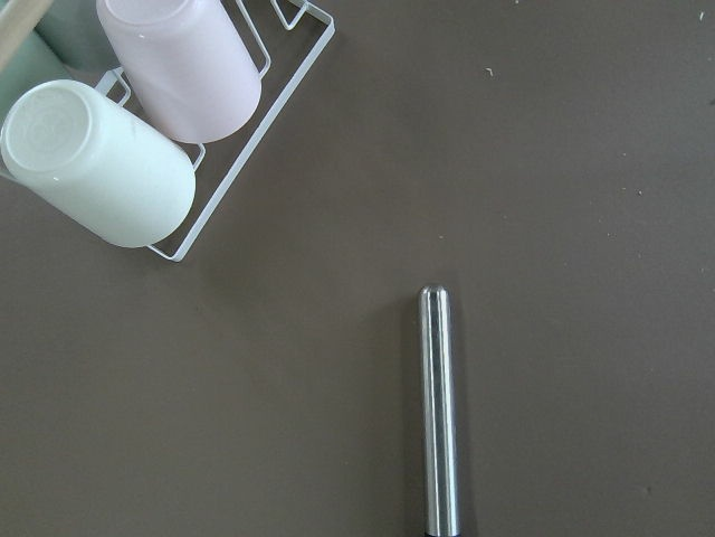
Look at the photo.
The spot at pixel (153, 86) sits 0.279 m from the camera.
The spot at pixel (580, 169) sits 0.401 m from the camera.
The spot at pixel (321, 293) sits 0.396 m from the camera.
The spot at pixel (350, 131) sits 0.409 m from the camera.
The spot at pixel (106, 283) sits 0.402 m from the camera.
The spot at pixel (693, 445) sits 0.376 m from the camera.
